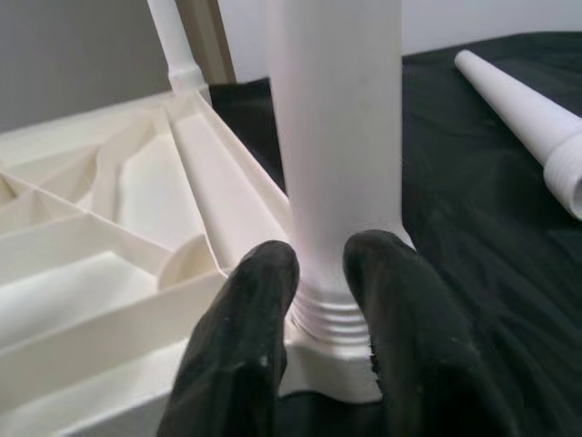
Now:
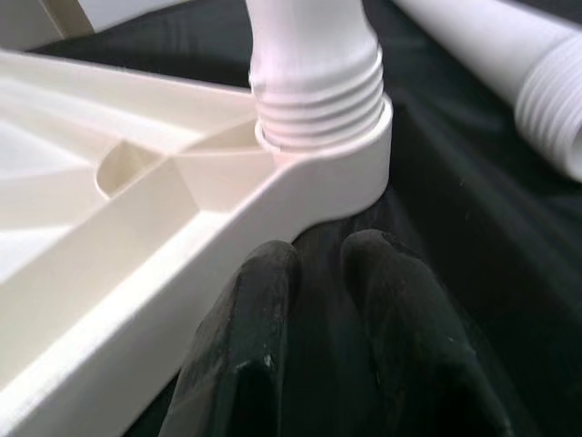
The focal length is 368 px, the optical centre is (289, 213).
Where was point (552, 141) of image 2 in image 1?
[562, 194]
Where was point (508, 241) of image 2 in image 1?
[524, 246]
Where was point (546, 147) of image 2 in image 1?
[559, 198]
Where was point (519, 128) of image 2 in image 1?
[547, 186]
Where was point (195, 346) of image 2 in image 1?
on the gripper
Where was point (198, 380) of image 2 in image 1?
on the gripper
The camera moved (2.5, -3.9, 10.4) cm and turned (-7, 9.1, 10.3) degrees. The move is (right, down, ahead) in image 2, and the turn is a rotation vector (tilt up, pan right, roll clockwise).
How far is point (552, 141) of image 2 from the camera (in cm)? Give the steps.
Match in image 1: (562, 194)
Lens distortion: small
With the camera's turn undone = (562, 194) rotated by (7, -9.1, -10.3) degrees = (474, 112)
Disparity in x = 474 − 552 = -78 px
Pixels from centre = 474 − 289 = 185 px
Depth = (focal length × move right − pixels from centre × move ahead) / disparity = (368 × 2.5 − 185 × 10.4) / (-78) = (920 − 1924) / (-78) = -1004 / (-78) = 12.9 cm
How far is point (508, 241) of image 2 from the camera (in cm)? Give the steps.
Match in image 1: (524, 246)
Lens distortion: small
With the camera's turn undone = (524, 246) rotated by (7, -9.1, -10.3) degrees = (448, 166)
Disparity in y = 166 − 241 = -75 px
Pixels from centre = 166 − 213 = -47 px
Depth = (focal length × move down − pixels from centre × move ahead) / disparity = (368 × (-3.9) − (-47) × 10.4) / (-75) = (-1435.2 − (-488.8)) / (-75) = -946.4 / (-75) = 12.6 cm
